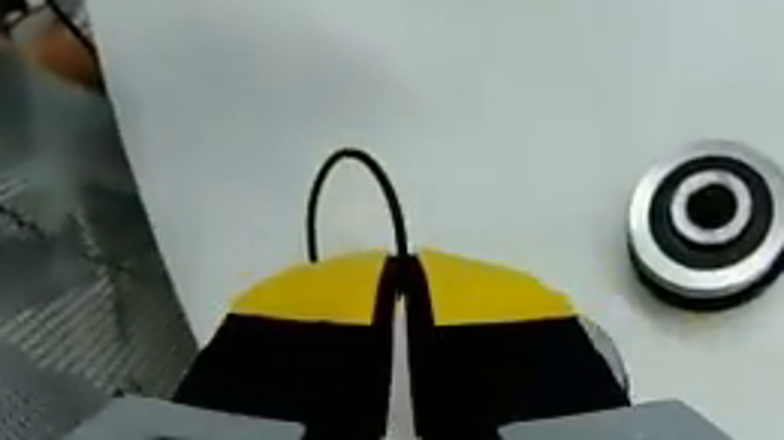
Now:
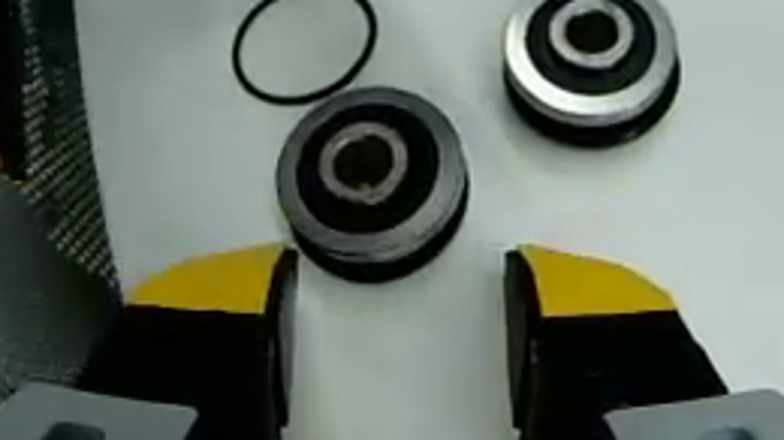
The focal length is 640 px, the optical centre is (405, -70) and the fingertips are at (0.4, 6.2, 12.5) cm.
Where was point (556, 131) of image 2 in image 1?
[682, 302]
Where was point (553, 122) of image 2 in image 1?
[680, 296]
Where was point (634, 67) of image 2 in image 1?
[753, 237]
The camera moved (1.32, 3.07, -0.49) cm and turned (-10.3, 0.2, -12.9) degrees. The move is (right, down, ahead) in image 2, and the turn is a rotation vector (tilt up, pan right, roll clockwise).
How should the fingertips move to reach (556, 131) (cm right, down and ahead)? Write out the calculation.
Match in image 1: (682, 302)
Lens distortion: too large to triangulate
Depth by eye ≈ 14.1 cm
Right of the camera ≈ 3.5 cm
Down from the camera ≈ 4.7 cm
From the fingertips = (right, down, depth) − fingertips = (3.5, 4.7, 14.1) − (0.4, 6.2, 12.5) = (3.1, -1.5, 1.6) cm
Would closing now pinch that exact spot? no
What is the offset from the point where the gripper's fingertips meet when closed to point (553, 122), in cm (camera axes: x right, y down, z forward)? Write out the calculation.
Match in image 1: (680, 296)
Lens distortion: too large to triangulate
Depth by eye ≈ 14.0 cm
Right of the camera ≈ 3.4 cm
Down from the camera ≈ 4.4 cm
From the fingertips = (right, down, depth) − fingertips = (3.4, 4.4, 14.0) − (0.4, 6.2, 12.5) = (3.0, -1.8, 1.5) cm
Would closing now pinch that exact spot? maybe
